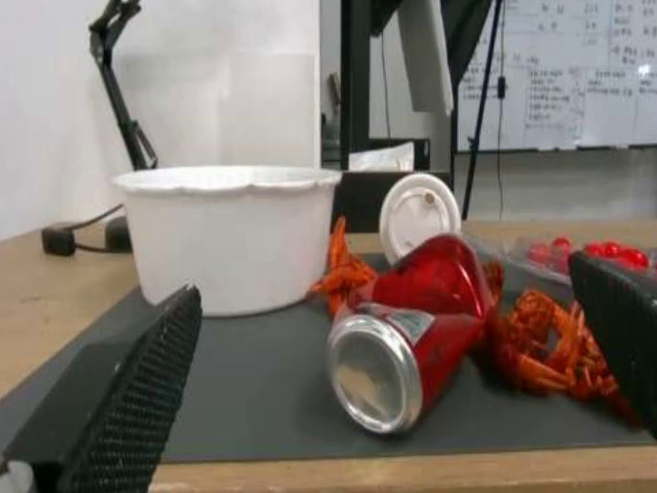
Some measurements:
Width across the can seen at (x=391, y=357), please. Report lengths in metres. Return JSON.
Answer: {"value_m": 0.065}
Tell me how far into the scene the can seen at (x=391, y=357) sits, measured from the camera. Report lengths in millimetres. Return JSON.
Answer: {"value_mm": 206}
